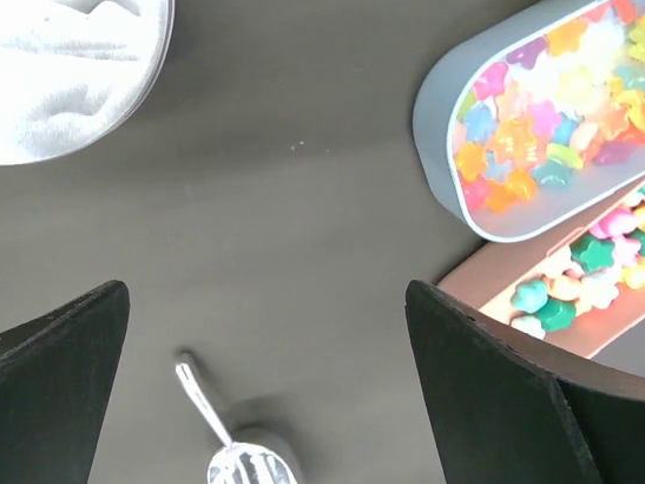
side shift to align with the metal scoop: Left 0.015m.
